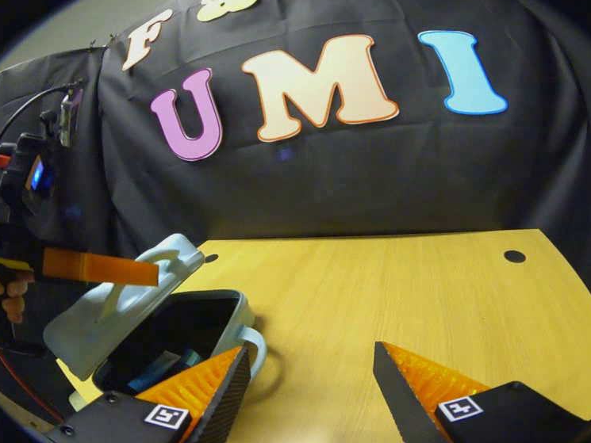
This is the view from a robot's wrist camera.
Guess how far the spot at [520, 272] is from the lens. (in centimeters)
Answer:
About 39.1 cm.
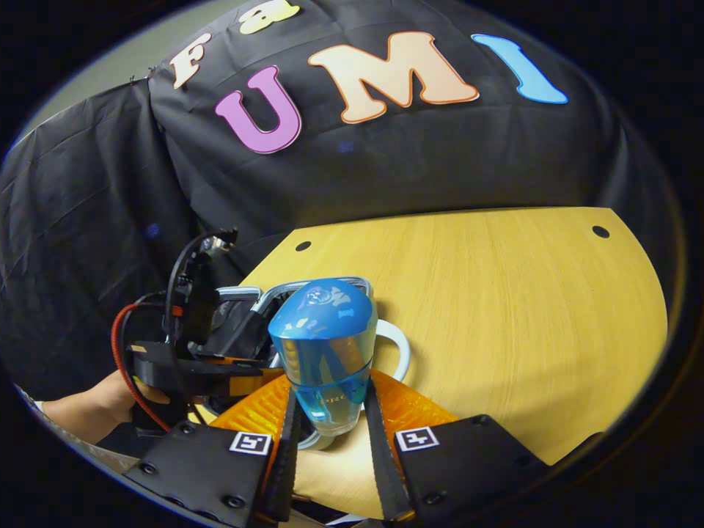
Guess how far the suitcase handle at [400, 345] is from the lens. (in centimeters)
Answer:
About 29.6 cm.
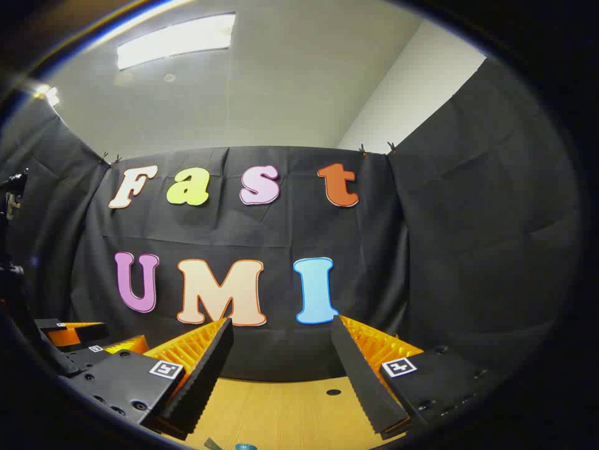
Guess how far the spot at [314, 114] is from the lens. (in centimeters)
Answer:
About 219.8 cm.
